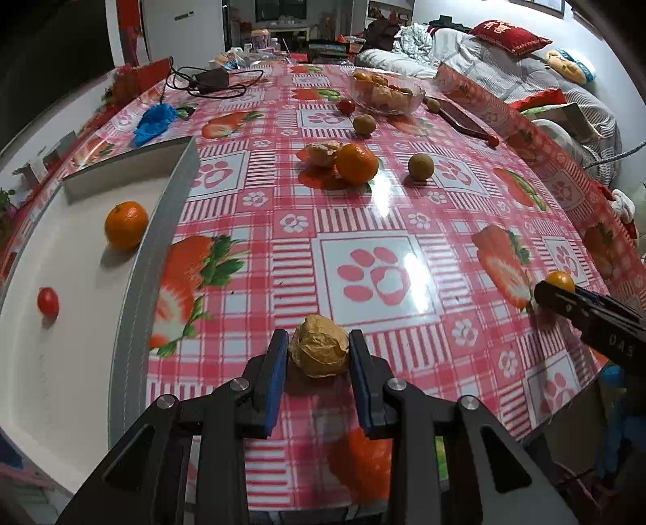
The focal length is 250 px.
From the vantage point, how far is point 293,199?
0.182 m

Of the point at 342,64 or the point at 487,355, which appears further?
the point at 342,64

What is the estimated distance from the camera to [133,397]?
0.088 metres

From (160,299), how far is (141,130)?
0.309 meters

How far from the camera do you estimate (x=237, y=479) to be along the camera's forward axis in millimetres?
42

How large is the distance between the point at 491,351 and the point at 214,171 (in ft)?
0.862

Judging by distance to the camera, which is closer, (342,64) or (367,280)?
(367,280)

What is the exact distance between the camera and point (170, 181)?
14.3 centimetres

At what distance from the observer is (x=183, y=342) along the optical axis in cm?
12.1

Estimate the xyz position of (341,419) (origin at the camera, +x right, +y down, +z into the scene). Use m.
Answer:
(0.012, 0.069, 0.104)

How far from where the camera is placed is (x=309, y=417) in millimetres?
104

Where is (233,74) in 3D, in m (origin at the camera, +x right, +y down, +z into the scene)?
(-0.208, -0.505, 0.448)

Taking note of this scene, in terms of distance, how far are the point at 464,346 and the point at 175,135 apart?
1.255 feet

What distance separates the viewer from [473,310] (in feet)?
0.446

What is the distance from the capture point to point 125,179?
0.635 ft

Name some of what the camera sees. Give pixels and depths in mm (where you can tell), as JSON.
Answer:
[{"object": "blue cloth", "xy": [156, 123], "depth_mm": 264}, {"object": "orange", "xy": [357, 164], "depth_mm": 175}, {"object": "cabled charger", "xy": [210, 80], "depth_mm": 346}, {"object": "white tray", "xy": [81, 323]}, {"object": "cherry tomato", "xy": [345, 106], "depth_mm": 273}, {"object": "papery husked fruit", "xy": [319, 346], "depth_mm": 102}]

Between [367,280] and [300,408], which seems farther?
[367,280]

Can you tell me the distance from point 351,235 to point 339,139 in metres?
0.142
